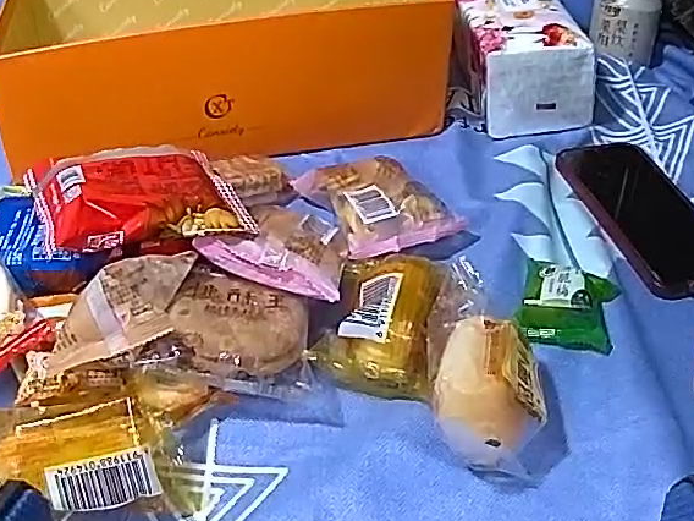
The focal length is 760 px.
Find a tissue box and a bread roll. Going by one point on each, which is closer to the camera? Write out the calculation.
Tissue box: at (523, 49), depth ≈ 53.4 cm
Bread roll: at (484, 388), depth ≈ 33.9 cm
Depths: 33.9 < 53.4
Answer: bread roll
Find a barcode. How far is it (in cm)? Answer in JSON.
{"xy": [82, 456], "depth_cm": 31.7}
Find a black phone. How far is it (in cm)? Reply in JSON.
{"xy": [645, 215], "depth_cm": 50.4}
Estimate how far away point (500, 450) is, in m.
0.34
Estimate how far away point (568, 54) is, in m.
0.53
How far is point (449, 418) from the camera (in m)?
0.34
